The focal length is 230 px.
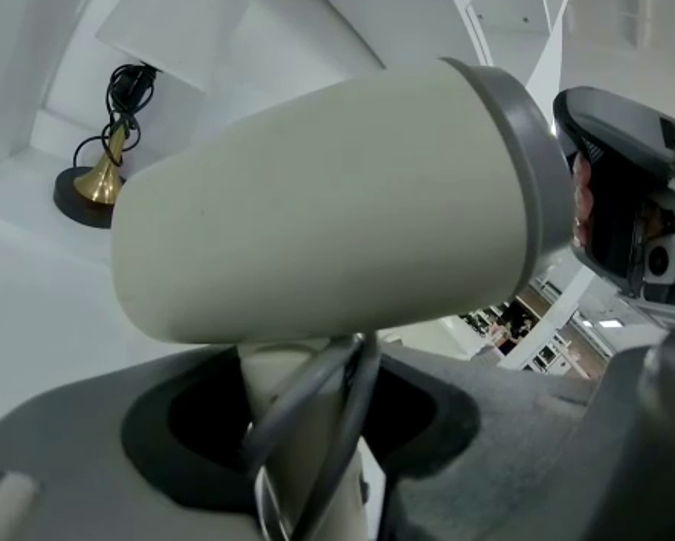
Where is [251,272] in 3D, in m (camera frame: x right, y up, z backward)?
(-0.021, -0.001, -0.053)

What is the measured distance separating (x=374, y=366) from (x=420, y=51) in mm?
471

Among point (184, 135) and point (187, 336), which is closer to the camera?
point (187, 336)

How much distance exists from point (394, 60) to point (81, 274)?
622 mm

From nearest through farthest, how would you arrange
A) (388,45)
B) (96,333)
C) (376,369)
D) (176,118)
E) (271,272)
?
(271,272) < (376,369) < (96,333) < (176,118) < (388,45)

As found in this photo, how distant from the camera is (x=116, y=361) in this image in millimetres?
146

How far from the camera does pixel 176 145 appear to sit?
11.81 inches

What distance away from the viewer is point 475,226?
0.05 meters

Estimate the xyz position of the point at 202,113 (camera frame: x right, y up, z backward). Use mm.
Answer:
(-226, 266, -290)

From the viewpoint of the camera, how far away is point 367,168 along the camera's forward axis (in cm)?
4.6

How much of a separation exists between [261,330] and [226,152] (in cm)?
5.2

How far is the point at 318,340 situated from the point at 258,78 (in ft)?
1.45

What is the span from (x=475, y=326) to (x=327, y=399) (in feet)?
5.09

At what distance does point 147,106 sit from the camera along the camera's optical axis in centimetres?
23.0

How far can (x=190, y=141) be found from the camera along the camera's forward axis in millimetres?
309

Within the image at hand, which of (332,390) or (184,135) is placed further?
(184,135)

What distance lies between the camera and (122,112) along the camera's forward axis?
0.15 meters

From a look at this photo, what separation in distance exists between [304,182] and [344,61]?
503 millimetres

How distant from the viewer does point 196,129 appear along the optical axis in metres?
0.30

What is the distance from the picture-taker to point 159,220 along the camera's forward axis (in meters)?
0.05

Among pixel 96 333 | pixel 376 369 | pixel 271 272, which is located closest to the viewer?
pixel 271 272

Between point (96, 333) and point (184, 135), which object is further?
point (184, 135)

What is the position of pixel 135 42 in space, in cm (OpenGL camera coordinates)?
(-17.1, 19.6, -8.9)
